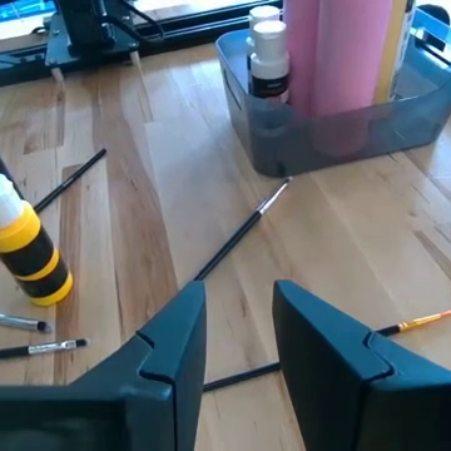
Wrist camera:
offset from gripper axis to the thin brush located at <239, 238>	right 1.4 centimetres, down 6.4 centimetres
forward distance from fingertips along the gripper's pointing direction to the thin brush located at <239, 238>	19.5 centimetres
